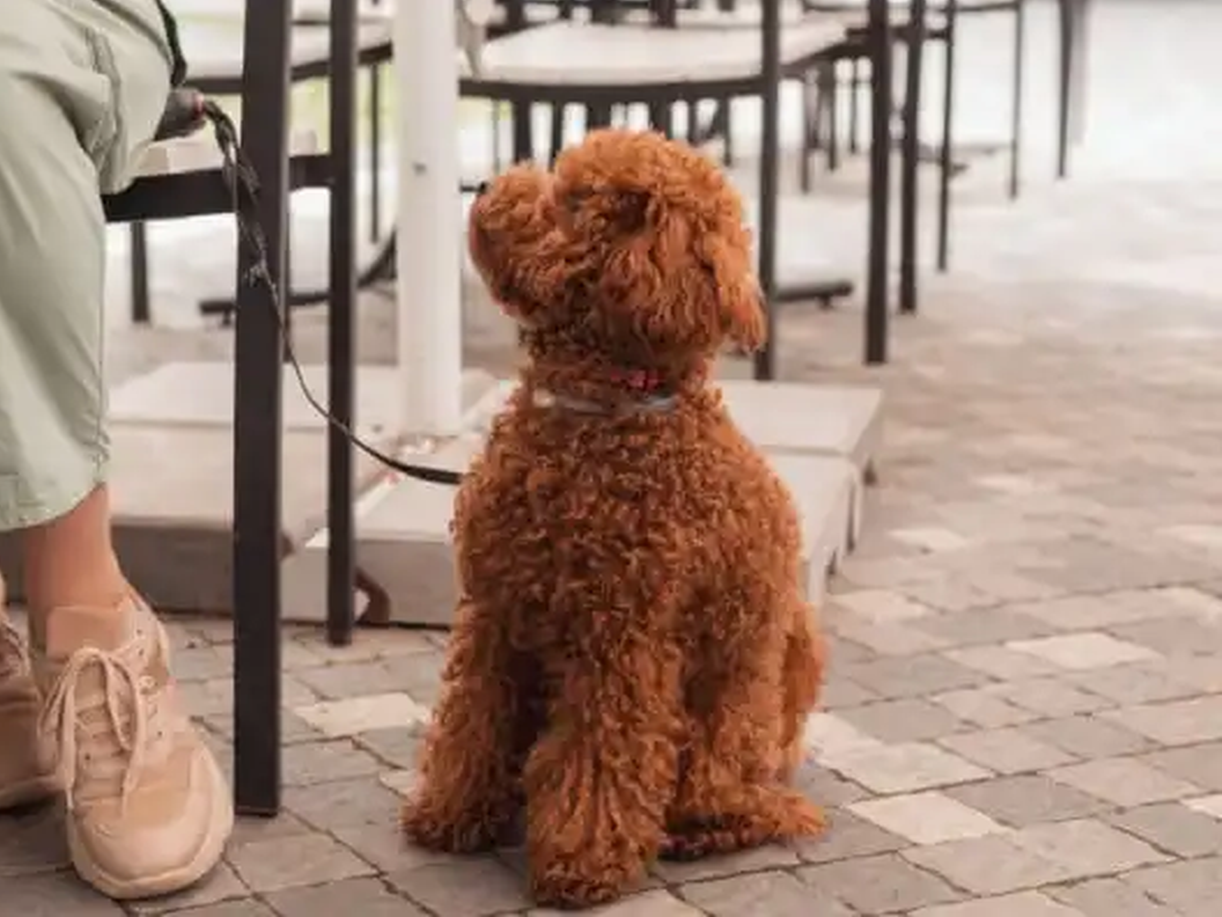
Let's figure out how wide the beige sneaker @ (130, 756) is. roughly 0.4 ft
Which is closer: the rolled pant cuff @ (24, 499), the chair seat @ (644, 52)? the rolled pant cuff
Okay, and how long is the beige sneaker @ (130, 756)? roughly 0.8 ft
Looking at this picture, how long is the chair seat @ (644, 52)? roughly 1.7 ft
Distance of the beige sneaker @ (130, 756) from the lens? roughly 9.8 ft
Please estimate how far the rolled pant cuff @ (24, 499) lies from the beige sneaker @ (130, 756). roughly 1.0 ft
